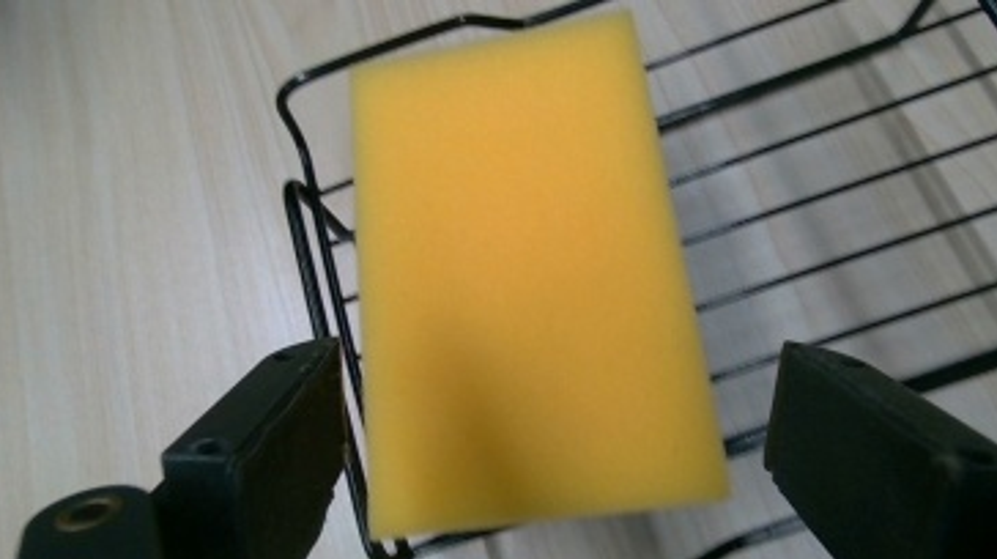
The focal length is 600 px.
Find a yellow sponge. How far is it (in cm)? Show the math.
Pixel: (527, 267)
Edges: (363, 300), (683, 254)
Size in the image = √((683 - 363)² + (300 - 254)²) = 323 px
True size ≈ 6.7 cm
Distance from the camera = focal length · true size / size in the image = 600 · 6.7 / 323 = 12.4 cm
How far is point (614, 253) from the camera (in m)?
0.122
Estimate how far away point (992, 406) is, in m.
0.163
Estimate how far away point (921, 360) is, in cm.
17.0
